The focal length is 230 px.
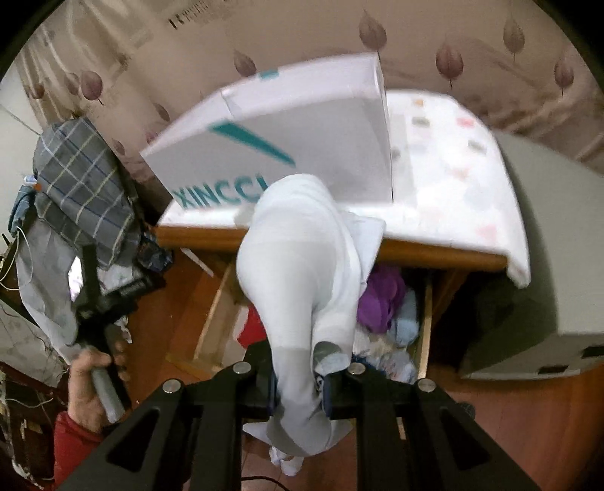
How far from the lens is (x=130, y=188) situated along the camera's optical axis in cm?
88.5

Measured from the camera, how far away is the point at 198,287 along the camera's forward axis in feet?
2.952

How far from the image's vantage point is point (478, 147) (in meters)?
0.218

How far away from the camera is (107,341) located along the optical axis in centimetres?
20.4

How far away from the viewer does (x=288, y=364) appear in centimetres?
8.0

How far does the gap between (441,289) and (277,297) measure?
29.4 cm

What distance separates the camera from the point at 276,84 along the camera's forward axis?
31.4cm

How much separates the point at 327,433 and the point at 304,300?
0.064m

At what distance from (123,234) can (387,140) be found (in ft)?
3.263

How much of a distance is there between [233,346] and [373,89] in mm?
449

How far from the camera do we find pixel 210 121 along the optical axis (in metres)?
0.338

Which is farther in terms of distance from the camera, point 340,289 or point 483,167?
point 483,167

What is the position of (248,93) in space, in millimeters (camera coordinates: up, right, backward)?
(305, -90, -337)

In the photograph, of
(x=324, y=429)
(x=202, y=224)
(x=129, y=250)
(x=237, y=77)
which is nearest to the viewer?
(x=324, y=429)

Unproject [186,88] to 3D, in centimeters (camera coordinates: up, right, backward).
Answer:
(45.8, -29.6, -43.7)

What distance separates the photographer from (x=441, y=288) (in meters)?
0.286

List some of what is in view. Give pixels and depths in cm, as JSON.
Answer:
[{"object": "drawer", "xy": [427, 321], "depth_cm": 28.0}, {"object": "white underwear", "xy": [302, 287], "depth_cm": 9.3}]

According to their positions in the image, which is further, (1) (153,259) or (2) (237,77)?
(1) (153,259)
